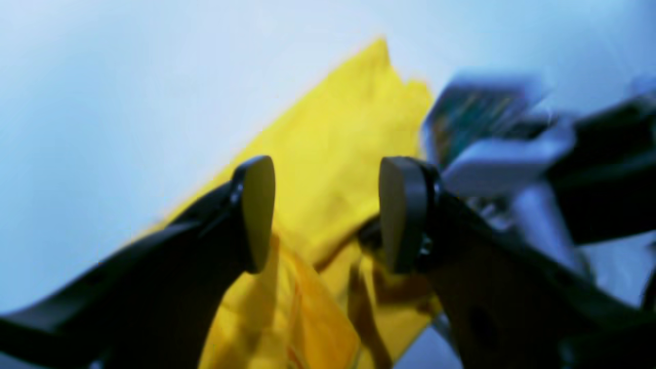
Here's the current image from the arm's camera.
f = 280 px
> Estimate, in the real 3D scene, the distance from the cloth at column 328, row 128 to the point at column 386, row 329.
Somewhere around 0.150 meters.
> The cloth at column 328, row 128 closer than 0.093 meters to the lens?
No.
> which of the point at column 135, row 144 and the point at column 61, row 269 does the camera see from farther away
The point at column 135, row 144.
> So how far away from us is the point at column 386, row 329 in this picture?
The depth is 0.182 meters.
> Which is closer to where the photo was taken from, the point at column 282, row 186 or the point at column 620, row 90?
The point at column 282, row 186 is the nearer one.
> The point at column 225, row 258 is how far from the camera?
I'd say 0.083 meters.
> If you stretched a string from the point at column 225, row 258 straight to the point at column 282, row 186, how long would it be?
Straight line: 0.124 meters.
